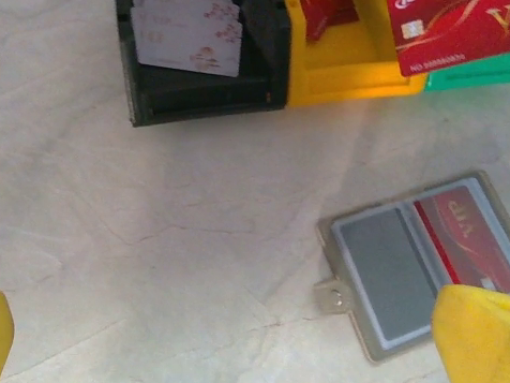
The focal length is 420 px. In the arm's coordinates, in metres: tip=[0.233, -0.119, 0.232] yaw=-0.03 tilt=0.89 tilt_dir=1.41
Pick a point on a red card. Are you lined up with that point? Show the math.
Red card: at (468, 238)
Where the gripper would land, going straight down: (173, 331)
Gap right in the image ≈ 0.228 m
Gap up in the image ≈ 0.064 m
Image right, in the arm's axes = (cos(yaw), sin(yaw)) = (cos(-0.03), sin(-0.03)) = (1.000, -0.030)
Image up, in the arm's axes = (-sin(yaw), cos(yaw)) = (0.030, 1.000)
Move = gap right × image right + gap up × image up = 0.228 × (1.000, -0.030) + 0.064 × (0.030, 1.000) = (0.230, 0.057) m
New position = tip + move = (0.233, -0.119) + (0.230, 0.057) = (0.463, -0.062) m
Length of the move = √(0.230² + 0.057²) = 0.237 m
Lined up (within 0.02 m)? 0.237 ≥ 0.02, so no
